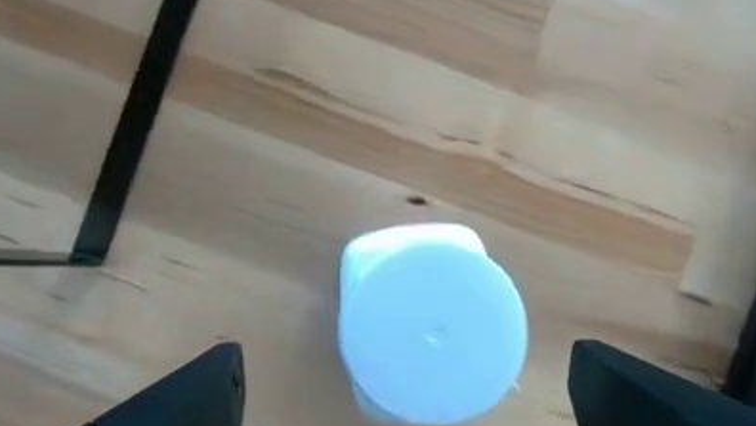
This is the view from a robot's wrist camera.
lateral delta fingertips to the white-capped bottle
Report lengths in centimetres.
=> 0.4 cm to the right
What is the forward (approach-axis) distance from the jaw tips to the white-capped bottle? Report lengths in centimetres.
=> about 1.7 cm
